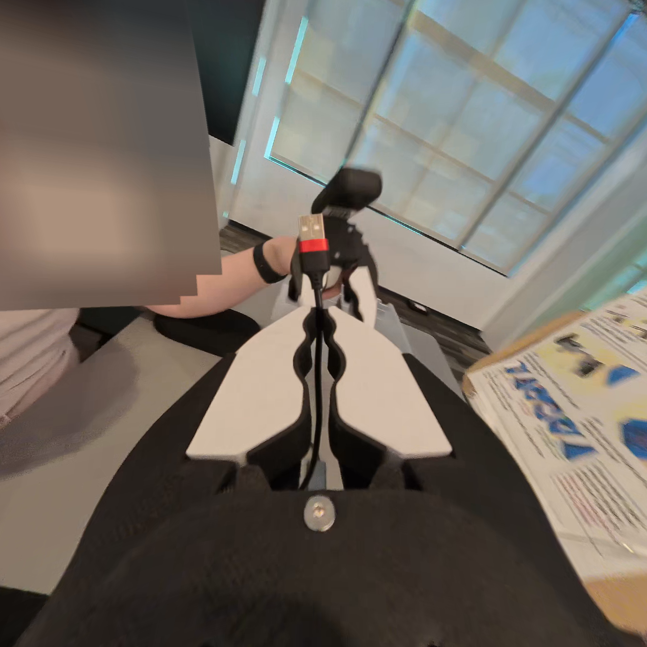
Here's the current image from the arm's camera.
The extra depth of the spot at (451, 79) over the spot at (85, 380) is 1.9 m.
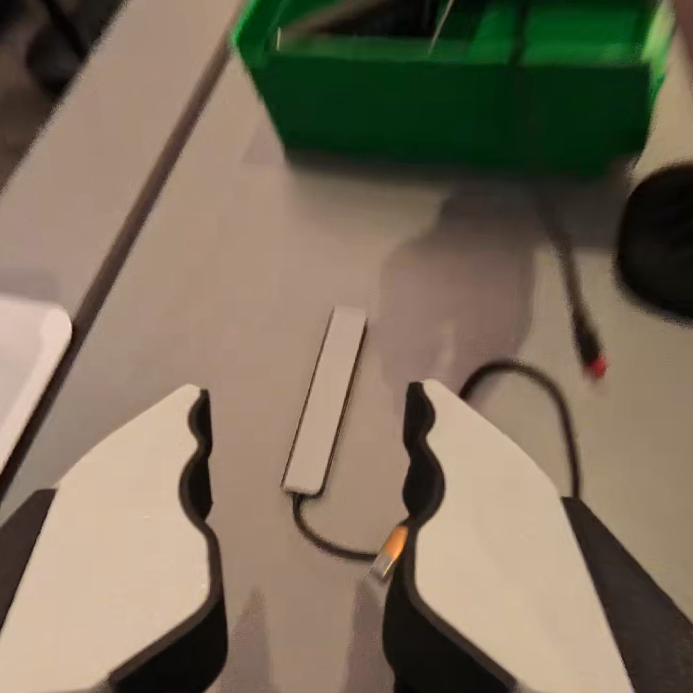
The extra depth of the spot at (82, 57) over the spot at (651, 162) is 1.4 m.
